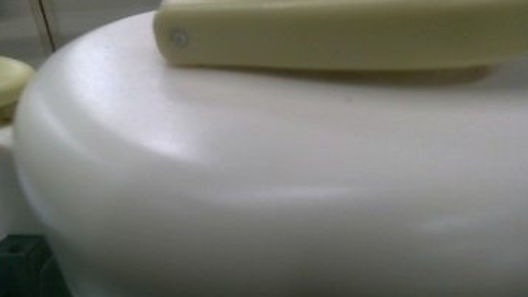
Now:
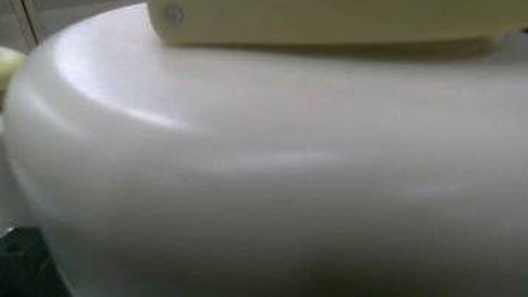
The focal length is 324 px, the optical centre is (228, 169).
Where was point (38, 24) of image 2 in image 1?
[47, 2]
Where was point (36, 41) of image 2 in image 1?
[45, 19]
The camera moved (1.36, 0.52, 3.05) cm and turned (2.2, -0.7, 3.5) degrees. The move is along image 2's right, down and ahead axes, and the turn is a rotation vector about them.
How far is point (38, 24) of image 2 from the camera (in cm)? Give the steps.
Same point in image 1: (47, 2)
Lens distortion: small
With the camera's turn undone = (47, 2) rotated by (-2.2, 0.7, -3.5) degrees = (46, 29)
Shift in x = 46 - 38 = 8 px, too small to triangulate
Estimated depth: about 112.9 cm
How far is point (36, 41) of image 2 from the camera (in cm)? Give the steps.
Same point in image 1: (45, 19)
Lens distortion: small
With the camera's turn undone = (45, 19) rotated by (-2.2, 0.7, -3.5) degrees = (45, 46)
Shift in x = 45 - 36 = 9 px, too small to triangulate
Estimated depth: about 115.4 cm
